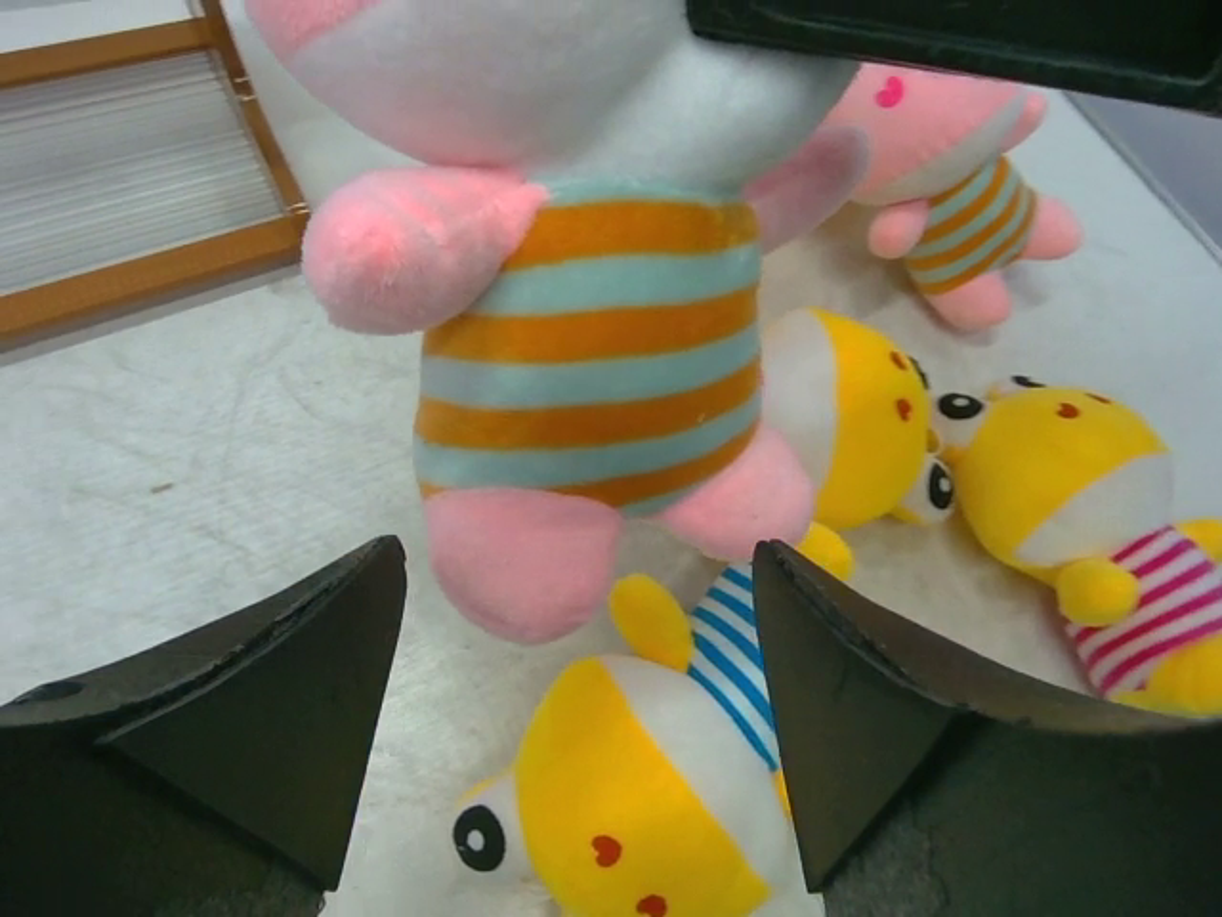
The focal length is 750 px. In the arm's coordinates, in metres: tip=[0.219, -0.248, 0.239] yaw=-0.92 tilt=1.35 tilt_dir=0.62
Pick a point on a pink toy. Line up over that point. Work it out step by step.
Pink toy: pixel (569, 247)
Spot straight below the gripper: (576, 566)
Gap right in the picture ≈ -0.008 m
Gap up in the picture ≈ 0.047 m
Picture right, in the arm's axes = (cos(yaw), sin(yaw)) = (cos(-0.92), sin(-0.92)) = (0.606, -0.796)
Picture up, in the arm's axes = (-sin(yaw), cos(yaw)) = (0.796, 0.606)
Move = gap right × picture right + gap up × picture up = -0.008 × (0.606, -0.796) + 0.047 × (0.796, 0.606) = (0.033, 0.035) m
Target = tip + move = (0.219, -0.248) + (0.033, 0.035) = (0.252, -0.213) m
Length of the move = √(0.033² + 0.035²) = 0.048 m
Already lined up (within 0.02 m)? 0.048 ≥ 0.02, so no
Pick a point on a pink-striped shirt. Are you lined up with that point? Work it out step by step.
Pink-striped shirt: pixel (1177, 612)
Spot straight below the gripper: (576, 566)
Gap right in the picture ≈ 0.297 m
Gap up in the picture ≈ 0.045 m (measured in the arm's xy plane; from this camera angle, the point appears below the landing spot)
Picture right, in the arm's axes = (cos(yaw), sin(yaw)) = (cos(-0.92), sin(-0.92)) = (0.606, -0.796)
Picture up, in the arm's axes = (-sin(yaw), cos(yaw)) = (0.796, 0.606)
Move = gap right × picture right + gap up × picture up = 0.297 × (0.606, -0.796) + 0.045 × (0.796, 0.606) = (0.216, -0.209) m
Target = tip + move = (0.219, -0.248) + (0.216, -0.209) = (0.435, -0.457) m
Length of the move = √(0.216² + (-0.209)²) = 0.301 m
Lined up (within 0.02 m)? 0.301 ≥ 0.02, so no
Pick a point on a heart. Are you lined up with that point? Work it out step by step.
Heart: pixel (888, 96)
Spot straight below the gripper: (576, 566)
Gap right in the picture ≈ 0.162 m
Gap up in the picture ≈ 0.292 m
Picture right, in the arm's axes = (cos(yaw), sin(yaw)) = (cos(-0.92), sin(-0.92)) = (0.606, -0.796)
Picture up, in the arm's axes = (-sin(yaw), cos(yaw)) = (0.796, 0.606)
Move = gap right × picture right + gap up × picture up = 0.162 × (0.606, -0.796) + 0.292 × (0.796, 0.606) = (0.331, 0.048) m
Target = tip + move = (0.219, -0.248) + (0.331, 0.048) = (0.550, -0.200) m
Length of the move = √(0.331² + 0.048²) = 0.334 m
Lined up (within 0.02 m)? 0.334 ≥ 0.02, so no
